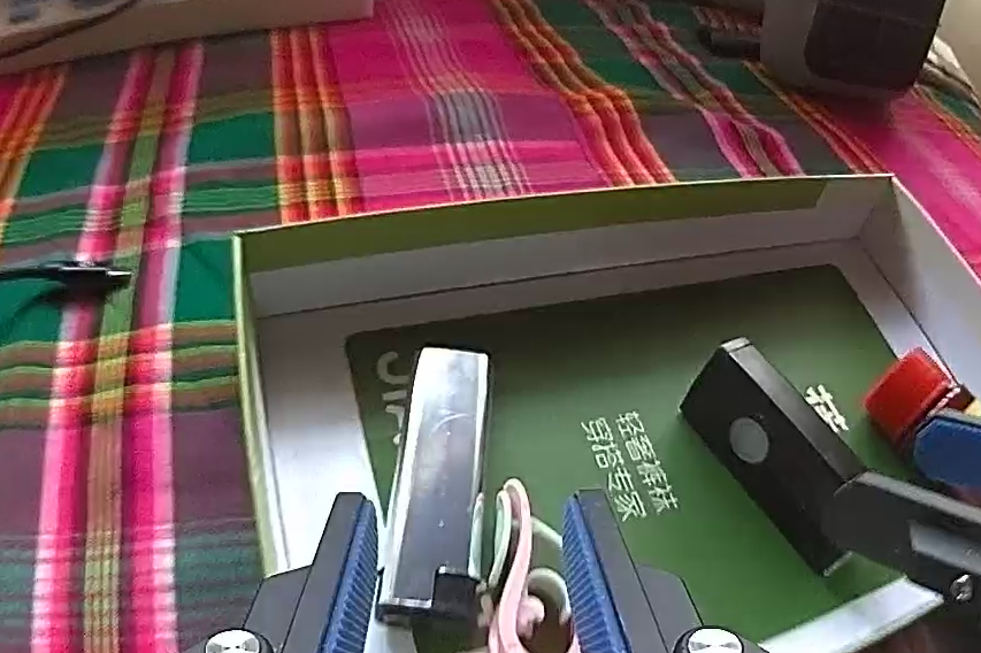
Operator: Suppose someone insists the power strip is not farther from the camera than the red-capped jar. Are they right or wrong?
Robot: Wrong
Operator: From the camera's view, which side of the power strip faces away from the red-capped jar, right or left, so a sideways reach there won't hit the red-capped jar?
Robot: Left
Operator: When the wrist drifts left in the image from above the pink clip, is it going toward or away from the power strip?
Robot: Toward
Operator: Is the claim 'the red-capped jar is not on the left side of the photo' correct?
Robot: Yes
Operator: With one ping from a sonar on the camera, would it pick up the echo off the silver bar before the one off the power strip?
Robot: Yes
